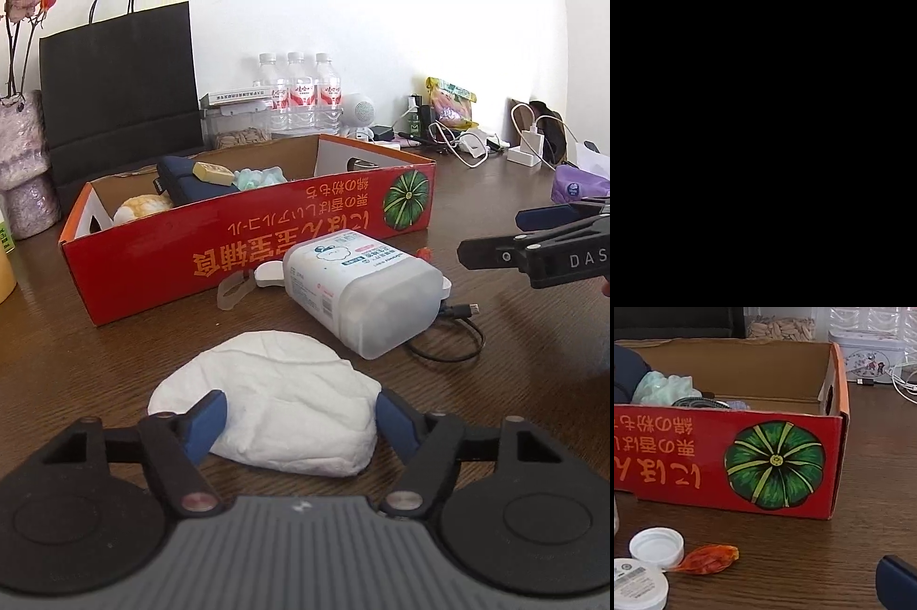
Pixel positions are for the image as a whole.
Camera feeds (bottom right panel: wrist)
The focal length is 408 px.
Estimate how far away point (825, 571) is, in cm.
21.5
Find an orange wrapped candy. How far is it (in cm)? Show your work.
Pixel: (710, 558)
Edge pixels: (679, 563), (739, 555)
Apparent size = sqrt((739 - 679)**2 + (563 - 555)**2) = 61 px
Real size ~ 3.3 cm
Depth = focal length * real size / apparent size = 408 * 3.3 / 61 = 22.1 cm
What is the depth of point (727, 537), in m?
0.240
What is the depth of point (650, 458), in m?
0.255
